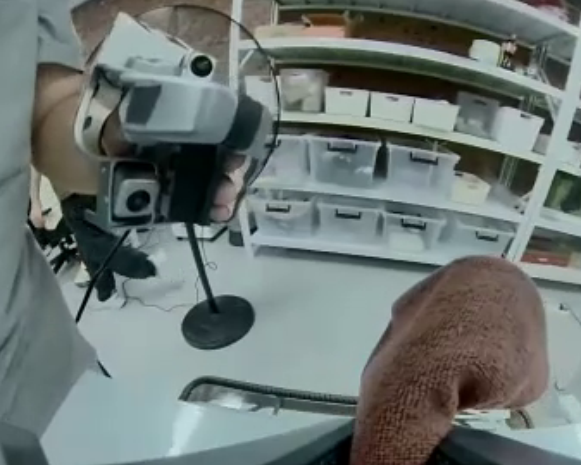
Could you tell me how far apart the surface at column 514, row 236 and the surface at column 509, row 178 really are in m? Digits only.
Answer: 0.63
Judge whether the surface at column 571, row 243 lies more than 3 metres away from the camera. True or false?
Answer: false
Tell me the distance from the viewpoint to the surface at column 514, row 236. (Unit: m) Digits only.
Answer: 1.40
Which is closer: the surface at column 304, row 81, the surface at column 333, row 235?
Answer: surface at column 304, row 81
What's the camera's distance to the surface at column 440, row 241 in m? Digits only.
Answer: 1.68
